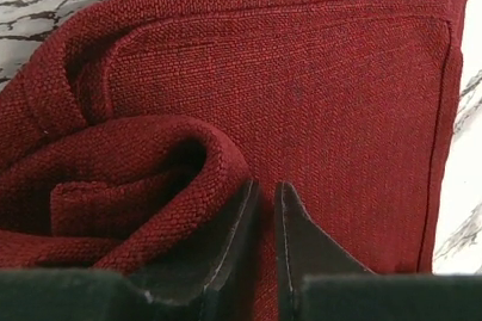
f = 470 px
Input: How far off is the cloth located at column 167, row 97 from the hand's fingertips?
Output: About 4.6 centimetres from the cloth located at column 167, row 97.
